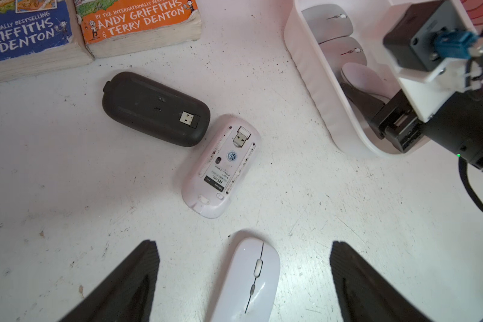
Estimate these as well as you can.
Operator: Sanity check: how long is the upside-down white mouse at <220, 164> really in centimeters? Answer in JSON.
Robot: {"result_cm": 11.0}
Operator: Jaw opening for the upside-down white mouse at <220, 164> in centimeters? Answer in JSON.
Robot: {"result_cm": 5.3}
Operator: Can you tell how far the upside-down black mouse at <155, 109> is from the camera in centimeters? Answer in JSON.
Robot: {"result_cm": 21.9}
